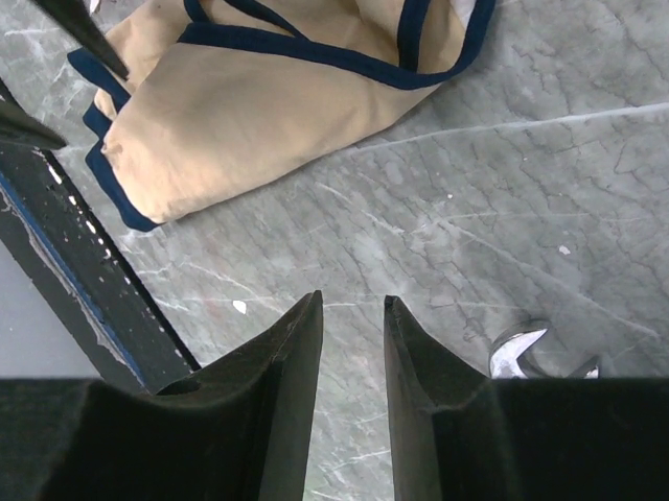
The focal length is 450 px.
(1) Compute the norm of the vector from the surface at <170, 63> to the surface at <610, 348>.
Solution: 21.4 centimeters.
(2) Compute the norm of the vector from the surface at <365, 95> to the surface at <309, 73>.
Solution: 2.3 centimeters.
(3) Compute the norm of the vector from the surface at <444, 353> to the surface at <483, 352>.
Solution: 12.0 centimeters.
(4) Depth to the surface at <365, 95>, please.
Solution: 16.6 centimeters.
(5) What's the depth of the surface at <444, 353> in this frame?
Solution: 9.3 centimeters.
(6) Range to the surface at <659, 116>?
Solution: 13.5 centimeters.
